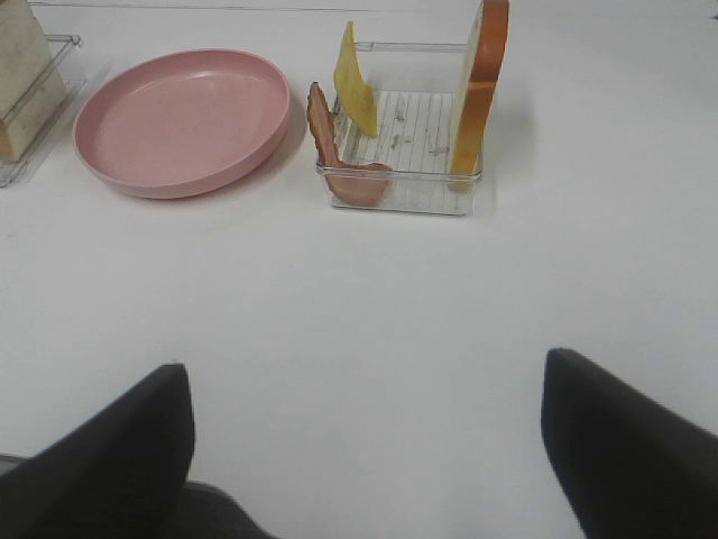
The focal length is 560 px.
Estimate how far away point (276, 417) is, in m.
0.370
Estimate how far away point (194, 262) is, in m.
0.459
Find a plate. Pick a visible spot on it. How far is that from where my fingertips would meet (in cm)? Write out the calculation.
Where the fingertips would meet: at (360, 394), depth ≈ 12.0 cm
Plate: at (180, 118), depth ≈ 56.9 cm
Ahead = object depth - fingertip depth = 56.9 - 12.0 = 44.9 cm
Right of the fingertips ≈ -18.1 cm
Down from the fingertips ≈ -16.2 cm
Total distance = sqrt(ahead^2 + right^2 + down^2) = sqrt(44.9^2 + (-18.1)^2 + (-16.2)^2) = 51.0 cm
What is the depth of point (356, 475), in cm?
34.3
